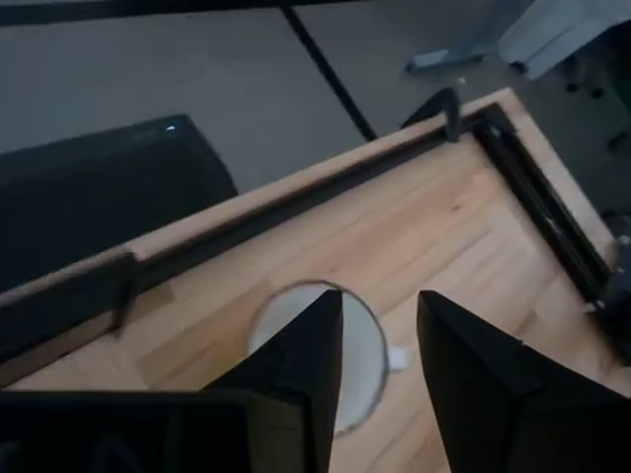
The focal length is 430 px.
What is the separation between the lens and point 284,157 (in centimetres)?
156.7

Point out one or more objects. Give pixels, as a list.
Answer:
- cream mug (280, 315)

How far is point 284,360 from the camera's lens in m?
0.07

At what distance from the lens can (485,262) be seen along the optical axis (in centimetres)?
53.9

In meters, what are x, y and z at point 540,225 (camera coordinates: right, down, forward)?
(0.340, -0.017, 0.617)

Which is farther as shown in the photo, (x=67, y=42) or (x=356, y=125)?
(x=356, y=125)

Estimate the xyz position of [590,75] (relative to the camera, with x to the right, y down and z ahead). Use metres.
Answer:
(1.847, -1.081, 2.713)

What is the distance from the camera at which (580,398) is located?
53 mm

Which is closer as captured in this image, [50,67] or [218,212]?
[218,212]

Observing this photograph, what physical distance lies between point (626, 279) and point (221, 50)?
152.7 cm

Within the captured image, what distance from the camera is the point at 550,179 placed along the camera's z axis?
71.0 centimetres

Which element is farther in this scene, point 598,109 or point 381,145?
point 598,109

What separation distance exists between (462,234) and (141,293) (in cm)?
38.5

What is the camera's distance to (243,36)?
1716 mm

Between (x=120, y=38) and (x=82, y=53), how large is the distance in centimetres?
14.4

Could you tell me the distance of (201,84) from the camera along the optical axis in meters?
1.53

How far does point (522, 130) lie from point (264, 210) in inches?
21.52

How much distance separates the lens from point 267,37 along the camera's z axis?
177.6cm
